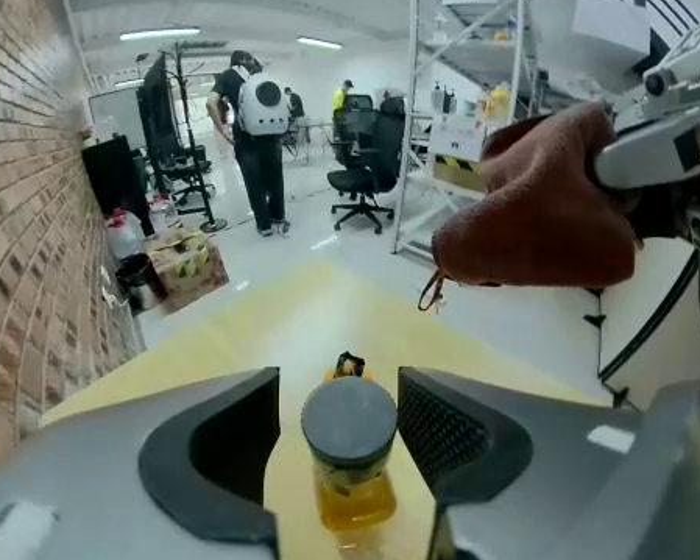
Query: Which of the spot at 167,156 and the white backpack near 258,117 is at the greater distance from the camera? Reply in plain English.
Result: That would be the spot at 167,156.
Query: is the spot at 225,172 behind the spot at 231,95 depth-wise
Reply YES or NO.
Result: YES
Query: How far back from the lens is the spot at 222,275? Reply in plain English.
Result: 143 centimeters.
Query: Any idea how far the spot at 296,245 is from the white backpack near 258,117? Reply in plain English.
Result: Roughly 104 centimeters.
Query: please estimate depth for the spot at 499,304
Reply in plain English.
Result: Around 143 centimeters.
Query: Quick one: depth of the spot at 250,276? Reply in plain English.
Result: 157 centimeters, roughly.
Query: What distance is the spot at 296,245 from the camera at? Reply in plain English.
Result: That's 189 centimeters.
